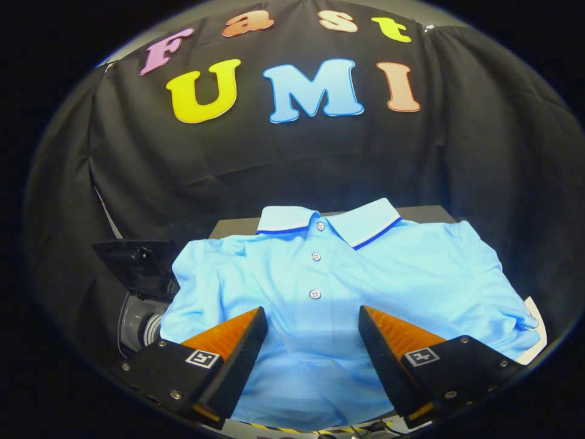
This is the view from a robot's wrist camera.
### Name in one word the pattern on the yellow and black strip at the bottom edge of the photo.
Striped

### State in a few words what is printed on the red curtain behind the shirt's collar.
The curtain is black, not red

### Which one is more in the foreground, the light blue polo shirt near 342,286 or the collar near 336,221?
the light blue polo shirt

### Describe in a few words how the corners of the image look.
Dark, with a curved fisheye vignette

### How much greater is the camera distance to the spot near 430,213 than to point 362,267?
3.2 inches

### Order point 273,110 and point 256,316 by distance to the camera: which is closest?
point 256,316

